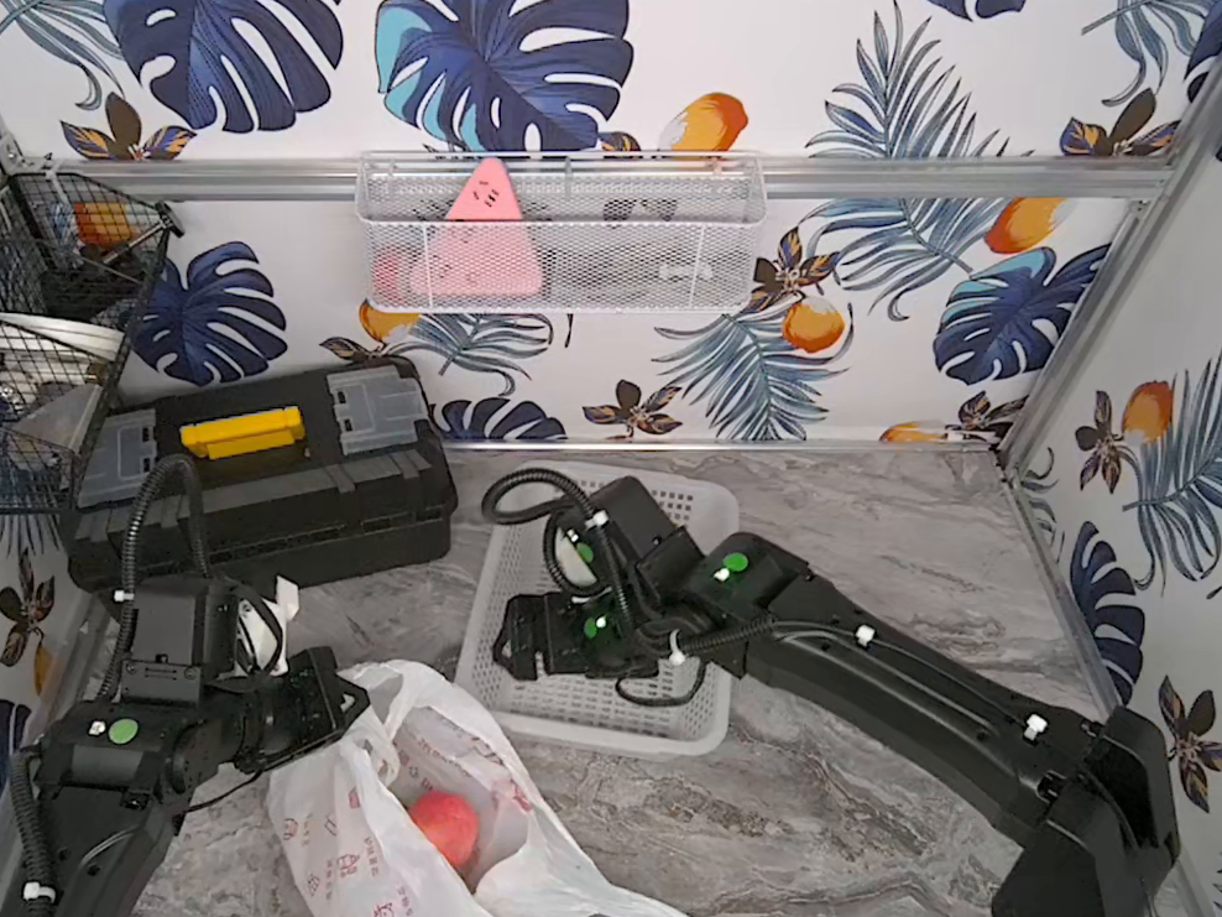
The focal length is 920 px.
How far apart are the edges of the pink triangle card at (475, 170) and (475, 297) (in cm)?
12.2
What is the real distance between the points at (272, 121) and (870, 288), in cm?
68.5
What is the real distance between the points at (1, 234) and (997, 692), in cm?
95.5
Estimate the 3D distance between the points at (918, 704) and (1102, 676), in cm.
73.1
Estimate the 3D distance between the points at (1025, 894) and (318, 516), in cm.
72.2
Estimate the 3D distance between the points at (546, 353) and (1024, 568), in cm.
64.3
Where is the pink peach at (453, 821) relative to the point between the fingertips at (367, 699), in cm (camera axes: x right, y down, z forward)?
6.5, 12.2, 7.2
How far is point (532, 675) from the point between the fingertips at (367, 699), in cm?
14.6
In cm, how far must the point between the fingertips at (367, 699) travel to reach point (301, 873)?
15.7
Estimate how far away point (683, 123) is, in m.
0.921
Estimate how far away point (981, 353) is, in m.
1.163
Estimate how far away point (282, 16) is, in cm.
84.2
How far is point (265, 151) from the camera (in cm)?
93.7
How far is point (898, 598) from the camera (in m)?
1.091
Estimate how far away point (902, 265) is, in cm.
105.3
